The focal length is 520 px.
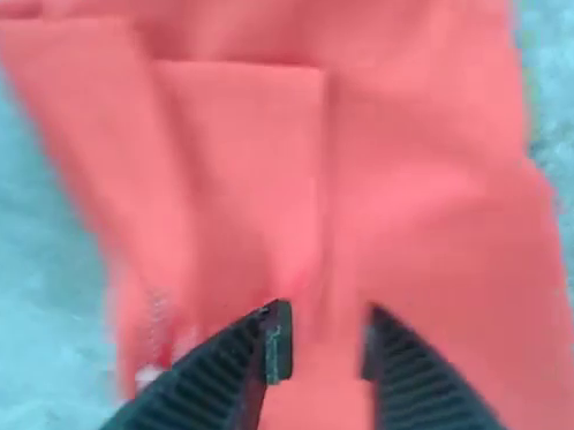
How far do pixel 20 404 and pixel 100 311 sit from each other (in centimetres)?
5.5

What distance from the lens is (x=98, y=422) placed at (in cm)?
20.9

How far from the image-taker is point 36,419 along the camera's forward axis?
210mm

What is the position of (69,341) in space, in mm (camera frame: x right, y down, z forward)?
(-79, 46, 196)

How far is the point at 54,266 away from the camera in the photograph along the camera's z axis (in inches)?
7.33

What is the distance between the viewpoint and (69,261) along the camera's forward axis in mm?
185

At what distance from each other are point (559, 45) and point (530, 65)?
1.0cm

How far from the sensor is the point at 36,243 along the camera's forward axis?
0.602 feet

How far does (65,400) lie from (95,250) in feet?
0.22

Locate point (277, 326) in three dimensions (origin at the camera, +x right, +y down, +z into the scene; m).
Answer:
(-0.002, 0.026, 0.123)

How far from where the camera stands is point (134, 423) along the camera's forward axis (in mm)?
88

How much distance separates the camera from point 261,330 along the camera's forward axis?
0.12m

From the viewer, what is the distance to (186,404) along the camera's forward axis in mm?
94

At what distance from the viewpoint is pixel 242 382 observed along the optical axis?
0.10 metres

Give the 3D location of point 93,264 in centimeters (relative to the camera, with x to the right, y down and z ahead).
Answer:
(-6.6, 1.7, 18.6)
